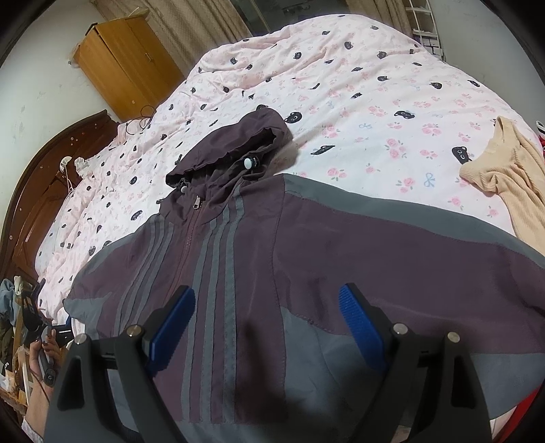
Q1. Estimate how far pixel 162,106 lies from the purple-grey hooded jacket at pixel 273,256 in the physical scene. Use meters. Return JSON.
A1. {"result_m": 0.985}

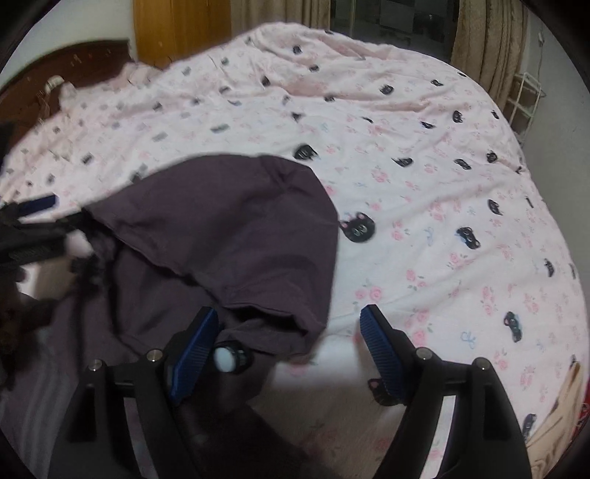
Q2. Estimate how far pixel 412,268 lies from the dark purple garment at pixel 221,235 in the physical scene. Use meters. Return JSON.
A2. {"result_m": 0.148}

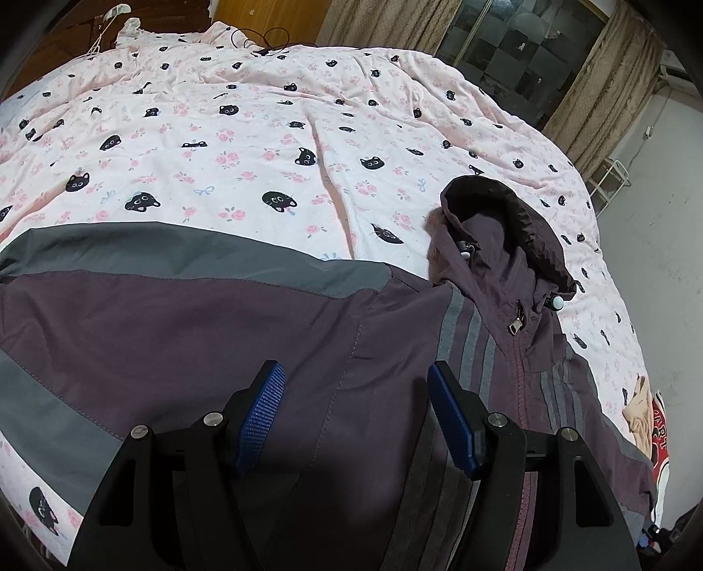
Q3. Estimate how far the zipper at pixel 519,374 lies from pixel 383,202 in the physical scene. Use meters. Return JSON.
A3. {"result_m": 0.212}

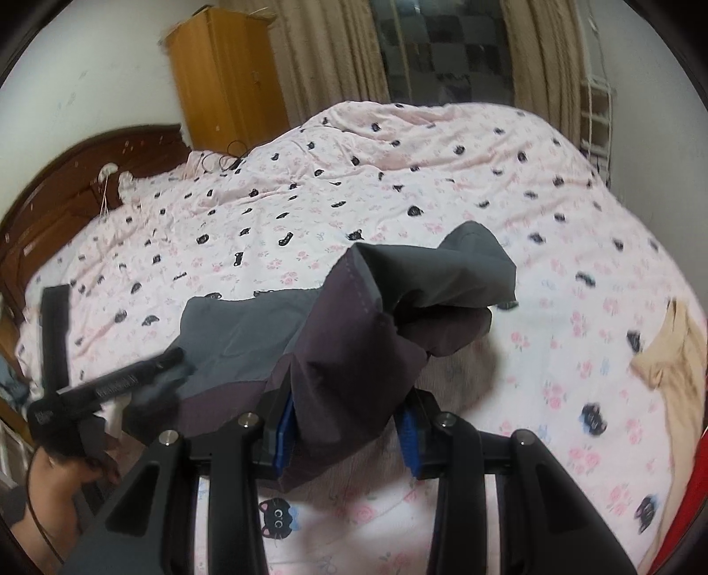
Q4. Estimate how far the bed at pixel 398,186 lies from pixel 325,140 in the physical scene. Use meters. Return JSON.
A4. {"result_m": 0.380}

